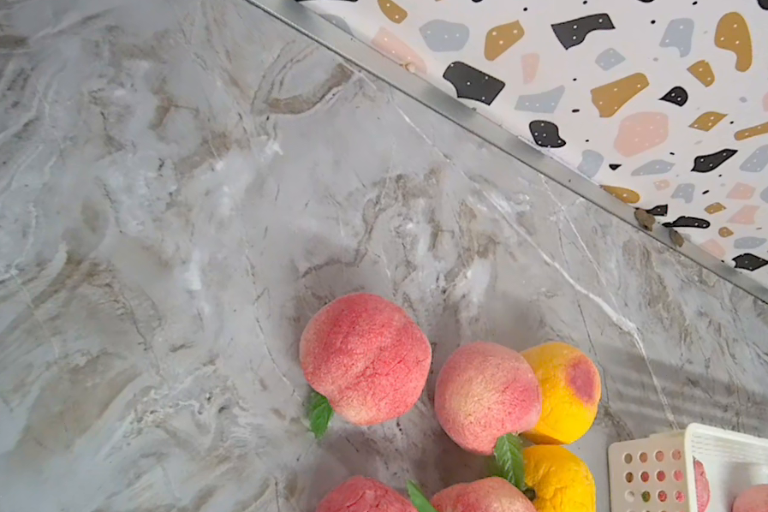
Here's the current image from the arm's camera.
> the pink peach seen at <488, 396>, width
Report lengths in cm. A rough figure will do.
Roughly 7 centimeters.
